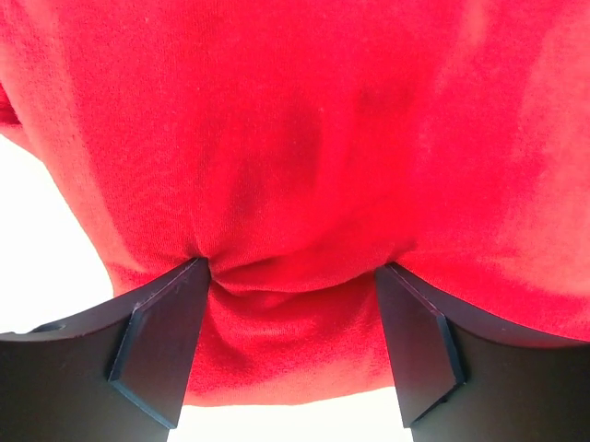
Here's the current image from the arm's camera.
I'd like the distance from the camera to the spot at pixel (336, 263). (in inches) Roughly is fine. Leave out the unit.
5

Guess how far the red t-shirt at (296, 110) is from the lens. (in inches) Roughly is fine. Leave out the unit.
4

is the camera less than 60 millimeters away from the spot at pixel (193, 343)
No.

